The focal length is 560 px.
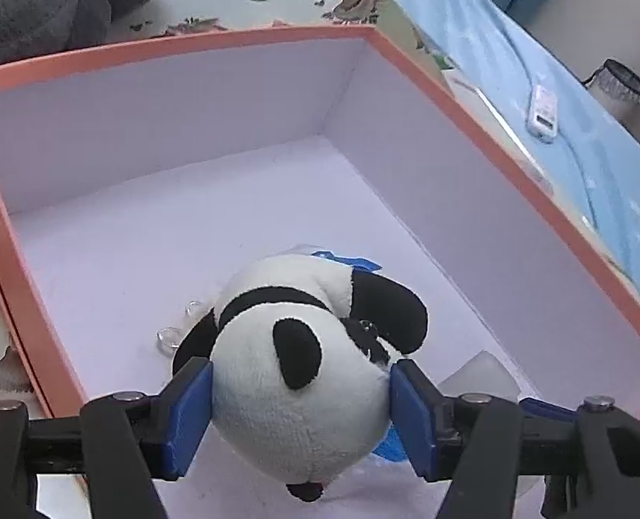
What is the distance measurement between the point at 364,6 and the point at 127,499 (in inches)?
25.50

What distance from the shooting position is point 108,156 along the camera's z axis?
35.4 centimetres

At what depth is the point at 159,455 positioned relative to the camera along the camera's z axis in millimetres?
93

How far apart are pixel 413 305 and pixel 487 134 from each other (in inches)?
8.06

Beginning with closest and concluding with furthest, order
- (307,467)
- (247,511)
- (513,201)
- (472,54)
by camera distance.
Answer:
(307,467), (247,511), (513,201), (472,54)

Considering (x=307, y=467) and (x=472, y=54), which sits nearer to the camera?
(x=307, y=467)

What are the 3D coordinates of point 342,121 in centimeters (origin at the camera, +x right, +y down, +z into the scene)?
(1.9, -11.9, 47.4)

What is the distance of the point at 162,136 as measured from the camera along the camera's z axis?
376 mm

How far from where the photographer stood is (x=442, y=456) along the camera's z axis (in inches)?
3.95

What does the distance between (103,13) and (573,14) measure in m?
2.333

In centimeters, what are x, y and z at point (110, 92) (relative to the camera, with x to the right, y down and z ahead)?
(-12.8, -10.2, 31.6)

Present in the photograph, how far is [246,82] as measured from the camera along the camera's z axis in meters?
0.388

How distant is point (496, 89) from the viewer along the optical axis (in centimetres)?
69.0

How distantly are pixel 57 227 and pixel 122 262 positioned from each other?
2.03 inches

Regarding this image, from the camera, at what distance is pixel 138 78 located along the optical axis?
12.65 inches

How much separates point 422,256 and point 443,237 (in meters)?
0.026

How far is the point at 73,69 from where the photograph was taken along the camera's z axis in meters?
0.284

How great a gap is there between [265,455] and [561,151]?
63.0cm

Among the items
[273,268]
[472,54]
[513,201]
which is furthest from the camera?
[472,54]

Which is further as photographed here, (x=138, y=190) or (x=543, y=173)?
(x=543, y=173)

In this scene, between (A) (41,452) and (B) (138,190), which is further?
(B) (138,190)

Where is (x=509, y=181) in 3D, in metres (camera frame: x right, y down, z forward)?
(0.130, -0.053, 0.367)

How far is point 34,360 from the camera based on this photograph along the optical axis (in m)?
0.241
